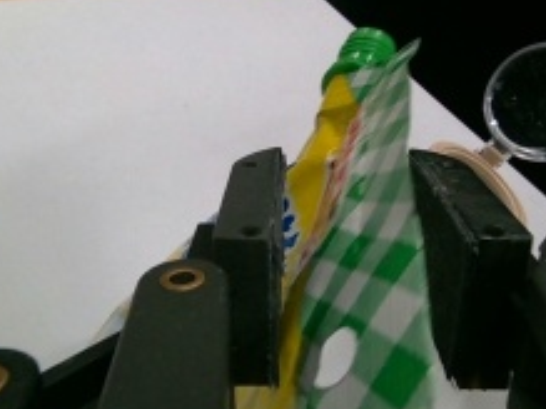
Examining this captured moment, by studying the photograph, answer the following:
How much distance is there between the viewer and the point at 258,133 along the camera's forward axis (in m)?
0.423

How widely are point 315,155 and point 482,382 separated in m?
0.070

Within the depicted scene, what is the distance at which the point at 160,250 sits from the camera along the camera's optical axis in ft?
1.015

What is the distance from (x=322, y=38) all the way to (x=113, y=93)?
28.8 centimetres

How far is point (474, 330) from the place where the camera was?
0.265 feet

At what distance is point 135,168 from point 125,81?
0.083 meters

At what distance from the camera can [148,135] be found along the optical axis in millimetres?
363

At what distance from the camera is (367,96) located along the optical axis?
126 millimetres

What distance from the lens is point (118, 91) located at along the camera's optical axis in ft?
1.230

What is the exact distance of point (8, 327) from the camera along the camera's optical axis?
0.800 ft

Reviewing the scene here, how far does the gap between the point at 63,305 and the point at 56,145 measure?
4.11 inches

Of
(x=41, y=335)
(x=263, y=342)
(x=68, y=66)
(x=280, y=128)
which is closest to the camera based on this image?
(x=263, y=342)

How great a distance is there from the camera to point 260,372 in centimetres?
8.5

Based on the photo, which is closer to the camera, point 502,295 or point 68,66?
point 502,295

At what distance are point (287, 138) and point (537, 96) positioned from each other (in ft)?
0.610

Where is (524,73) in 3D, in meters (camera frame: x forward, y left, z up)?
(0.356, -0.170, 0.089)

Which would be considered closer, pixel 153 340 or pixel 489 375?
pixel 153 340

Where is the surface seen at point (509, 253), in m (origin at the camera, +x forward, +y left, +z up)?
(0.076, -0.034, -0.007)

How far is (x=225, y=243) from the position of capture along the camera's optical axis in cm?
8.0

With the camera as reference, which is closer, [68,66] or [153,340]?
[153,340]

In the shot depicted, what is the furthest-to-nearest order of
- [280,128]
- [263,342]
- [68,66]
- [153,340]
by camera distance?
[280,128], [68,66], [263,342], [153,340]

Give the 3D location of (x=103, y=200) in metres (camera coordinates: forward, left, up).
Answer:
(0.312, 0.096, 0.002)
